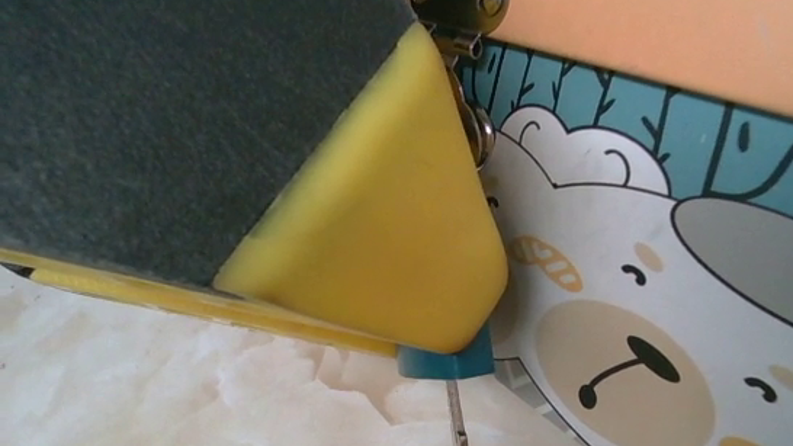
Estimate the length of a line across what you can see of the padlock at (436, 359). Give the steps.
Actual size ≈ 1.6 cm
Endpoints: (398, 367), (492, 348)
Size in the image = √((492 - 398)² + (367 - 348)²) = 96 px
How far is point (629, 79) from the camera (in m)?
0.070
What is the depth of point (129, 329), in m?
0.221
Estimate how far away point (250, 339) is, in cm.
20.5
